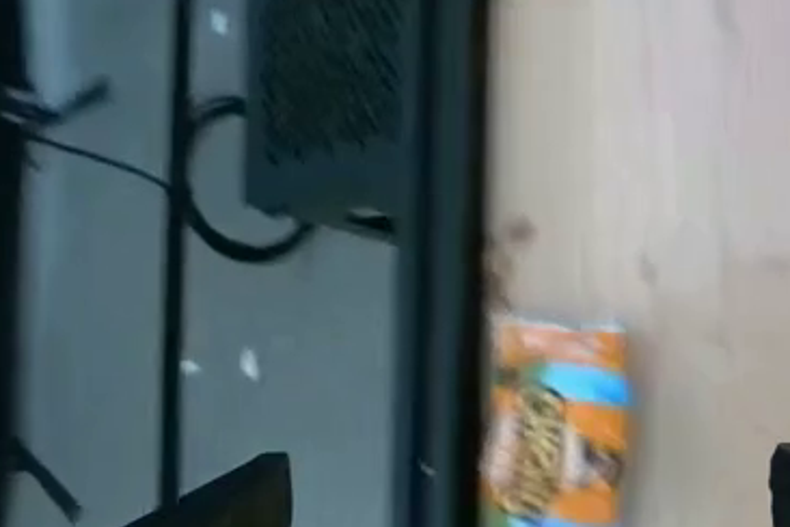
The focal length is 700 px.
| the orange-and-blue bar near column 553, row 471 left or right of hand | right |
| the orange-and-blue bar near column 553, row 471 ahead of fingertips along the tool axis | 4.9 centimeters |
